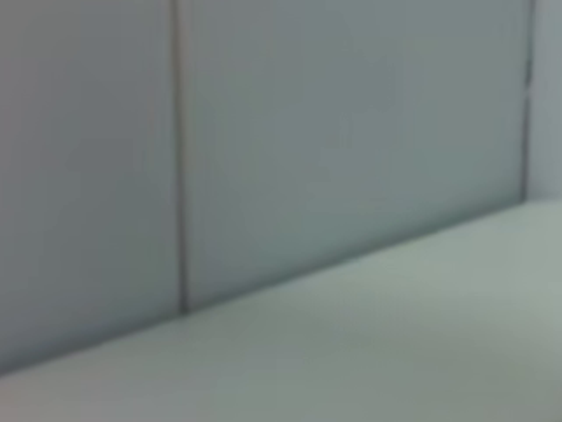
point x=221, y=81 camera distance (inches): 23.9
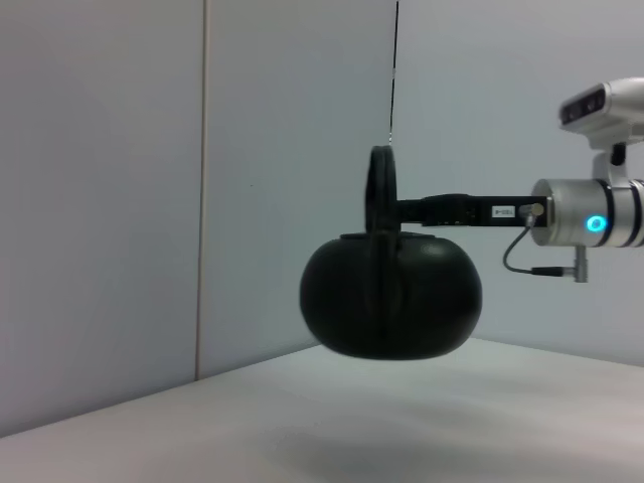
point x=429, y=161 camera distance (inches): 37.1
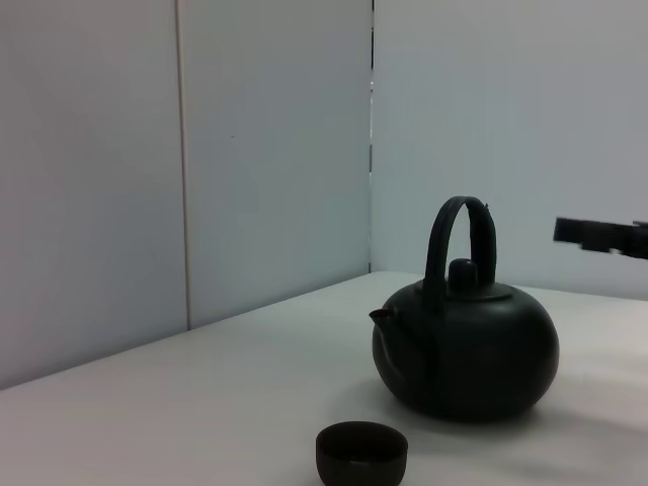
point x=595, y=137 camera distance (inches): 32.2
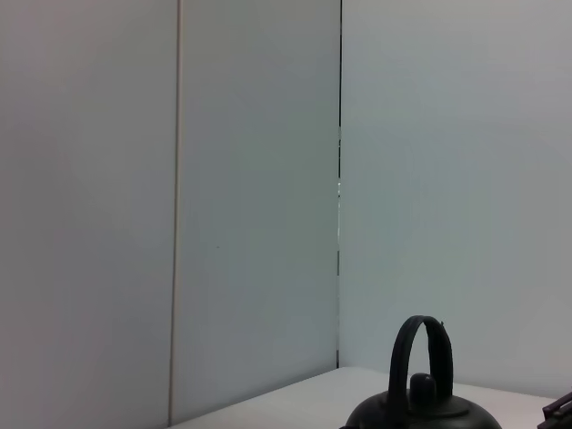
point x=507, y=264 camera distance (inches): 33.7
